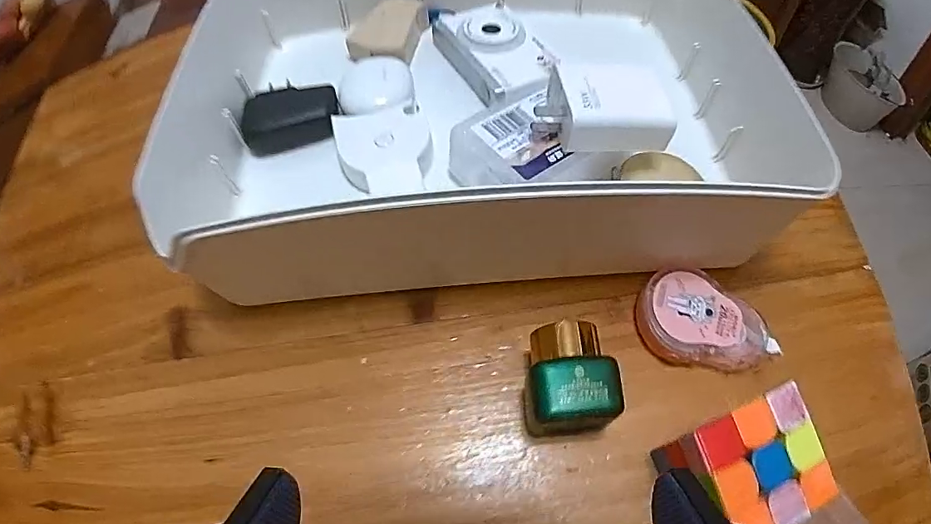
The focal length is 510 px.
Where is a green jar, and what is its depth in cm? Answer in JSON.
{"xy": [572, 388], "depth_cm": 19.4}
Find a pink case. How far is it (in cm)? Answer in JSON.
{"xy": [703, 318], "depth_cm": 22.4}
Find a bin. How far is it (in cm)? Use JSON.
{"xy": [470, 246], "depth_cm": 20.3}
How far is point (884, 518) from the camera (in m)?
0.200
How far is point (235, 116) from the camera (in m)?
0.265
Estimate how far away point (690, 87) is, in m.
0.290
